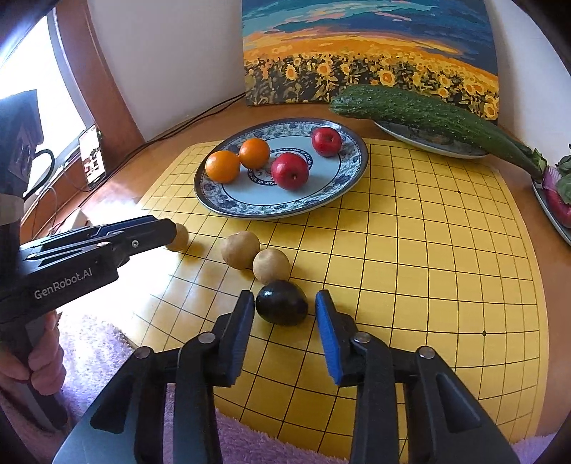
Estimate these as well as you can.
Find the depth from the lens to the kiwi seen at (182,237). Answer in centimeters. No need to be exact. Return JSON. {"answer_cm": 16}
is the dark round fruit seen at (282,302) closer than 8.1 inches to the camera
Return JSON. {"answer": true}
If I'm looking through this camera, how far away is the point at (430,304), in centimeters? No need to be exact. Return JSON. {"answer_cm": 11}
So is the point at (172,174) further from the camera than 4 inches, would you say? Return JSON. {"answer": true}
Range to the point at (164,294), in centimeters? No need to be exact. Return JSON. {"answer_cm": 15}
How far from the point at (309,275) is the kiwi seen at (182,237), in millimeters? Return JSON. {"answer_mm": 104}
